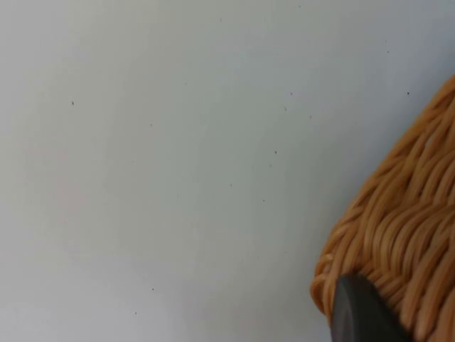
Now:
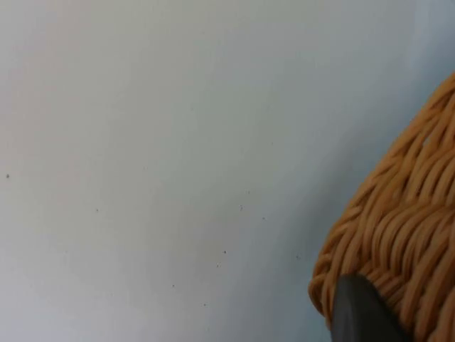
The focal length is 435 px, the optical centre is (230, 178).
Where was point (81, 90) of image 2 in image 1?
[112, 13]
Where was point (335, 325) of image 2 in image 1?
on the gripper
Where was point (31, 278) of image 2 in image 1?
[107, 180]
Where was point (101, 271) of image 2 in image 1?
[163, 170]
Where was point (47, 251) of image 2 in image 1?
[115, 157]
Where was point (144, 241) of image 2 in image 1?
[196, 142]
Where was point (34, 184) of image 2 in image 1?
[92, 102]
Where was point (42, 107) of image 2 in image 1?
[83, 34]
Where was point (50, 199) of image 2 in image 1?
[107, 114]
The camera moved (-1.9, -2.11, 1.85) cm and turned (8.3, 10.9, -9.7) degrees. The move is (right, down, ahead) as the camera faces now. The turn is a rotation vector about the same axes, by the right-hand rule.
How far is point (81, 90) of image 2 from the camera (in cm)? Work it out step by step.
Match in image 1: (112, 13)
Lens distortion: small
With the camera's turn undone = (112, 13) rotated by (-8.3, -10.9, 9.7) degrees = (51, 49)
Shift in y = 49 - 90 = -41 px
Pixels from centre = 49 - 178 = -129 px
Depth = (focal length × move down - pixels from centre × move ahead) / shift = (435 × (-2.11) - (-129) × 1.85) / (-41) = (-917.85 - (-238.65)) / (-41) = -679.2 / (-41) = 16.6 cm
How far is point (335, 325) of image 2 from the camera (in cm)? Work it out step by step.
Match in image 1: it moves with the camera, so can't triangulate
Estimated depth ≈ 11.6 cm
